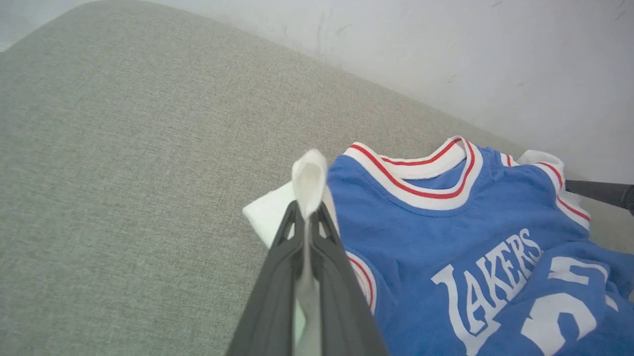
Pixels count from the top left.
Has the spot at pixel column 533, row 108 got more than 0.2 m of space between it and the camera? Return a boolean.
true

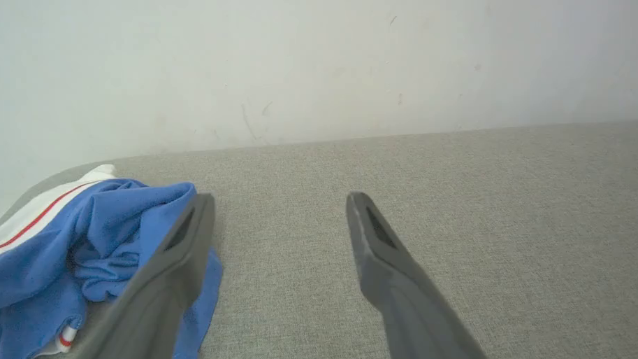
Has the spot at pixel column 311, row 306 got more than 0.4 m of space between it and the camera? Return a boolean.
false

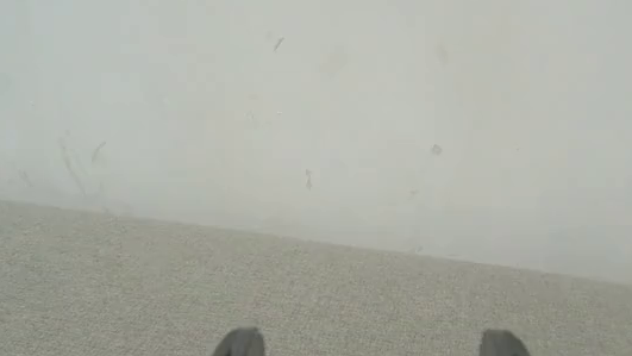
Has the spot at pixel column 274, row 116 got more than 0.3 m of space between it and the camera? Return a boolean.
true

